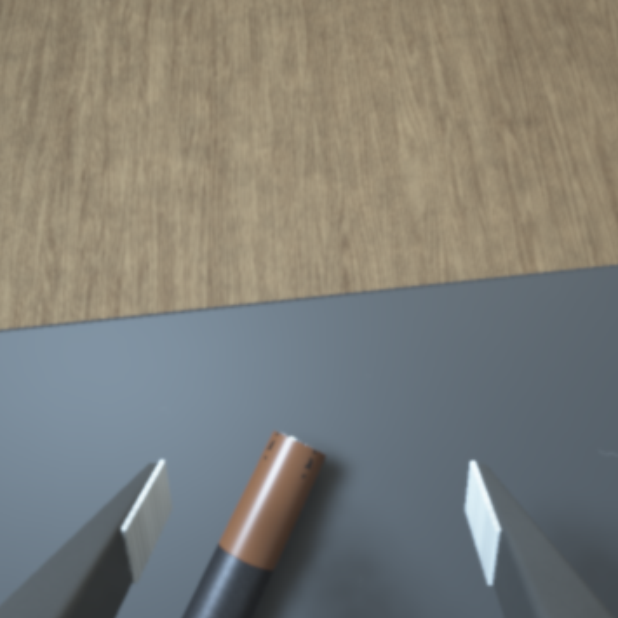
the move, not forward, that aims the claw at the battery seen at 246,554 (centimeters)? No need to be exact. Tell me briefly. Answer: The move is 2 cm left and 4 cm down.
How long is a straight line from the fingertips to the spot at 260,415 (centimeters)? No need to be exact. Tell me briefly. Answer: I estimate 6 cm.
